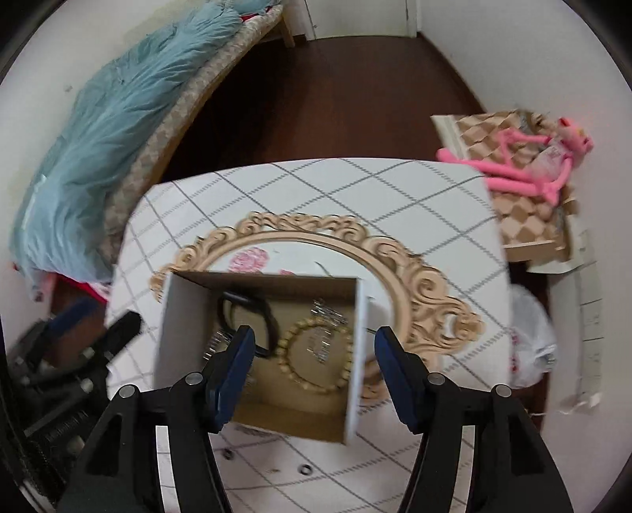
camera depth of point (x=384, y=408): 19.2 cm.
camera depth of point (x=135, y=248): 32.2 cm.
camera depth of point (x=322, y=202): 27.2 cm.
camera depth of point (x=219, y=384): 7.6 cm.
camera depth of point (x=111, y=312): 29.4 cm.
